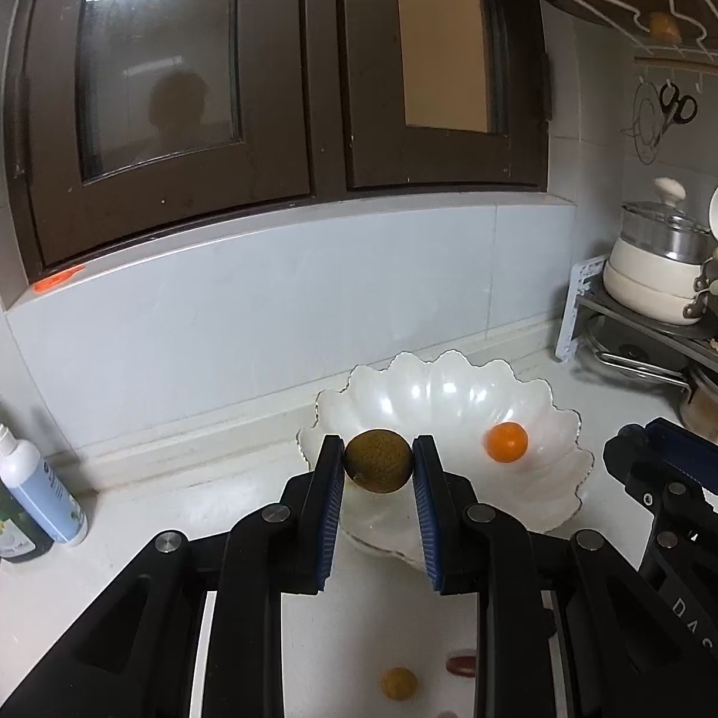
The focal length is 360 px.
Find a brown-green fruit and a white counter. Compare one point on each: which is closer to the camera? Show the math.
Brown-green fruit: pixel (378, 461), depth ≈ 11.4 cm
White counter: pixel (194, 512), depth ≈ 32.7 cm
Compare the depths: 11.4 < 32.7
Closer: brown-green fruit
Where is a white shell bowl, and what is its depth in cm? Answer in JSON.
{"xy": [440, 389], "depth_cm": 44.0}
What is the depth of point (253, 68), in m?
0.282
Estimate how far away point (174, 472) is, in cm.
37.2
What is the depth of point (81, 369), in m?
0.287
